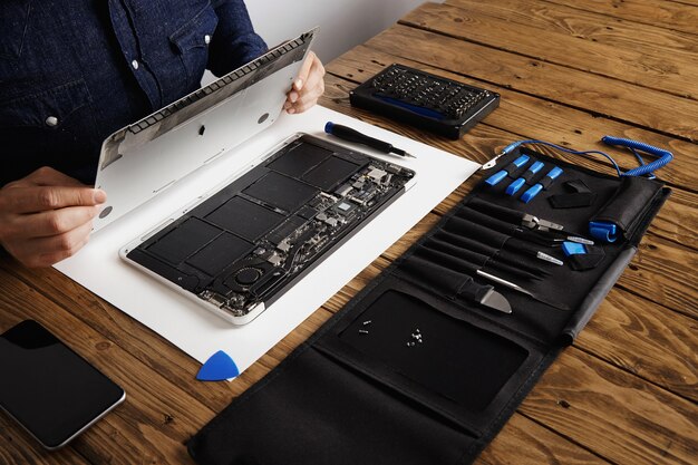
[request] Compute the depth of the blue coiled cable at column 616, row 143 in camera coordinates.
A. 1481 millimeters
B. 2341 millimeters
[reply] A
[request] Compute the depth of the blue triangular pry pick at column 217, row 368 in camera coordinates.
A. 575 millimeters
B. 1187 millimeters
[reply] B
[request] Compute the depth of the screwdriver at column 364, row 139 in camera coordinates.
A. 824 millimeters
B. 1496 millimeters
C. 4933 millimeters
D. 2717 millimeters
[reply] B
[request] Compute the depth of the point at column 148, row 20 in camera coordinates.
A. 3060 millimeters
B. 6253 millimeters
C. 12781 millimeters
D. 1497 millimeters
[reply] D
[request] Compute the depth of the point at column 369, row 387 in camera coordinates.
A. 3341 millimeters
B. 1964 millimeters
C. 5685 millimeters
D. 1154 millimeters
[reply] D
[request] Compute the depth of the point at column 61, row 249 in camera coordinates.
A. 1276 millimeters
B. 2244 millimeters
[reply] A
